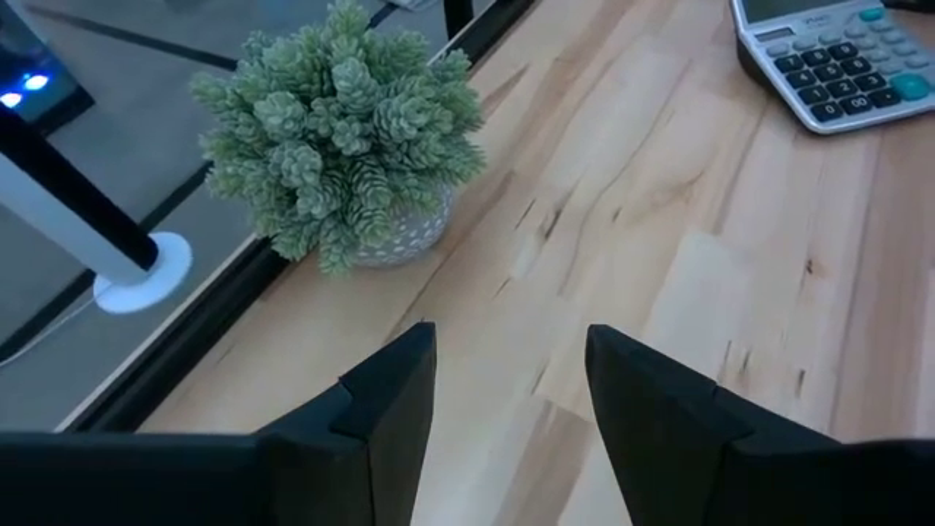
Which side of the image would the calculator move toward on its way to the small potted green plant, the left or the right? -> left
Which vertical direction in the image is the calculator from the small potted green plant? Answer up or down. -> up
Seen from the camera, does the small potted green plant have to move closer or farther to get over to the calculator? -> farther
